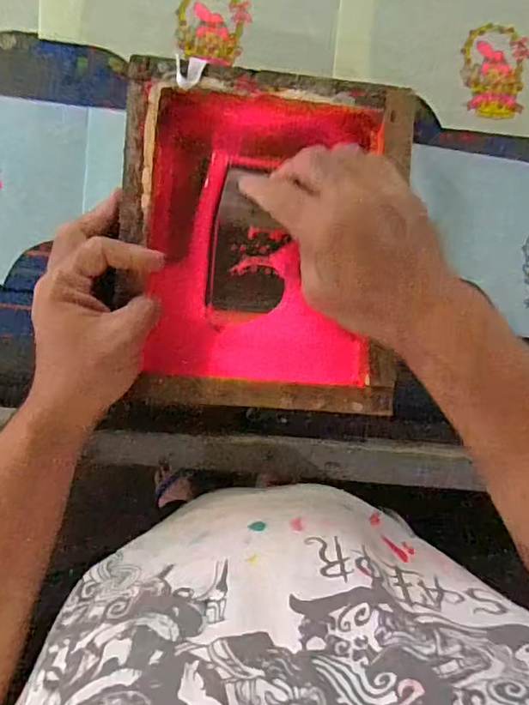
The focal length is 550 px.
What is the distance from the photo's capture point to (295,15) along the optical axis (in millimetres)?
485

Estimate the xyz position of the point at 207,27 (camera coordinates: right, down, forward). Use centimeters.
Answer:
(-4.9, -27.9, 47.0)

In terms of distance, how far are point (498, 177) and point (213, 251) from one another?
10.04 inches

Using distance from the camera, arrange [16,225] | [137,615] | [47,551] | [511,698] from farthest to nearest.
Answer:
[16,225] → [47,551] → [137,615] → [511,698]

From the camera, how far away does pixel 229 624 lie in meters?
0.30

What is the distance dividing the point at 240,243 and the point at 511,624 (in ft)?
1.09

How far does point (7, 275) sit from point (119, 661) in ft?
1.03

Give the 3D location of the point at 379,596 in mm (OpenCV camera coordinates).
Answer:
(63, 135, 303)

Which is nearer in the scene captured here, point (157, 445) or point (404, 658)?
point (404, 658)

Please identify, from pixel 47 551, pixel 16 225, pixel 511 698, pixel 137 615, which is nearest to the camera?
pixel 511 698

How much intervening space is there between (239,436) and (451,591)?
0.708 feet

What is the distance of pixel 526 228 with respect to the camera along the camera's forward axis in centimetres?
48.6

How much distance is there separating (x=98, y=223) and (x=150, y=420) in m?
0.17

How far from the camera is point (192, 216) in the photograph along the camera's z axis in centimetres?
45.8

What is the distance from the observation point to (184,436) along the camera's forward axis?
47.8cm

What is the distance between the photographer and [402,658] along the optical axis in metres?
0.26

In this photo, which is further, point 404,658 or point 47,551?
point 47,551

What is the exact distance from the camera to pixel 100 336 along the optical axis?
1.223 ft

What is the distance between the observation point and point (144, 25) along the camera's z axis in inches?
18.59

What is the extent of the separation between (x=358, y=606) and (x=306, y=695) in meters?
0.06

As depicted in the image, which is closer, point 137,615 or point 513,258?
point 137,615

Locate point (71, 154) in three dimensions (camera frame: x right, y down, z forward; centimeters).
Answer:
(-16.0, -16.5, 45.7)

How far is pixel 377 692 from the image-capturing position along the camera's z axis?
248 millimetres
